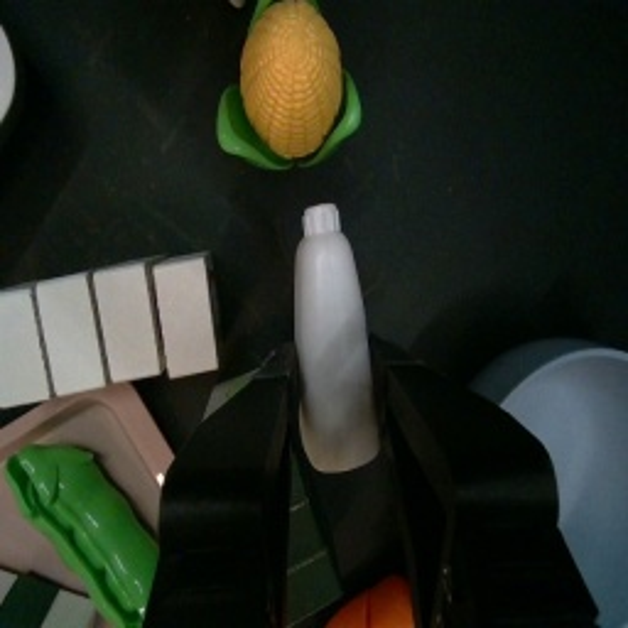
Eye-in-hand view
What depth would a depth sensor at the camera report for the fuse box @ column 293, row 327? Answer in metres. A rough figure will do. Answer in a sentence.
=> The camera can't see the fuse box from here.
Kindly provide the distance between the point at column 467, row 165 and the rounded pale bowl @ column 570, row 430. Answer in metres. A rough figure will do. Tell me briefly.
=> Roughly 0.13 metres.
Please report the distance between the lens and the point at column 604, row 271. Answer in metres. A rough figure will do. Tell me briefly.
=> 0.22 metres or so.
